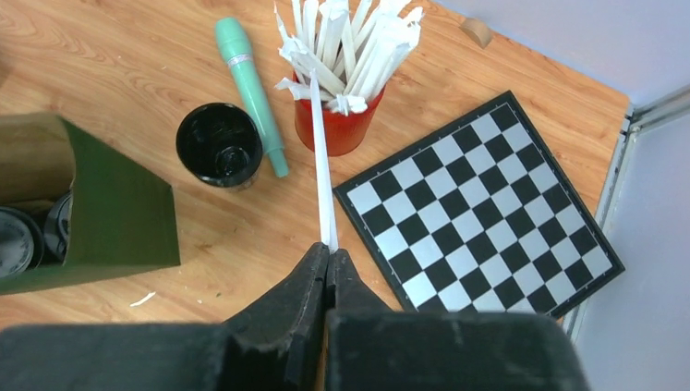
Please report the distance between the lens and the spot at (42, 201). approx. 47.3 centimetres
Depth of the spot at (264, 31) from the viewer? approx. 60.2 centimetres
Which object, the spot at (155, 179) or the spot at (621, 52), has more distance to the camera? the spot at (621, 52)
is the spot at (223, 147) behind the spot at (345, 351) depth-wise yes
What's the distance to the spot at (442, 96) from the camera position? approx. 61.5 centimetres
distance the spot at (442, 96) and the spot at (264, 31) approx. 28.9 centimetres
